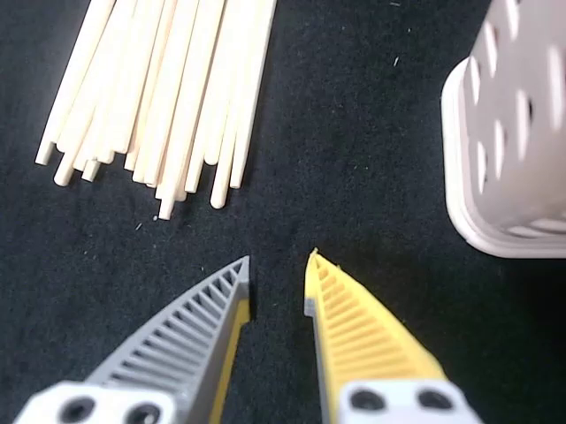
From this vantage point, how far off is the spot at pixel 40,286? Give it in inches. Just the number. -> 6.7
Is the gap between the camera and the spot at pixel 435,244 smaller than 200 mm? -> Yes
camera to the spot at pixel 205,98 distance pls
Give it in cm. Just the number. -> 16.5
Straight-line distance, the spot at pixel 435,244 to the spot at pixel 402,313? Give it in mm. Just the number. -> 26
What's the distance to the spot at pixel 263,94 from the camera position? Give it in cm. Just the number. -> 16.4
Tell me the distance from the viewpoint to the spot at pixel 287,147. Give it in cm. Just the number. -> 15.8
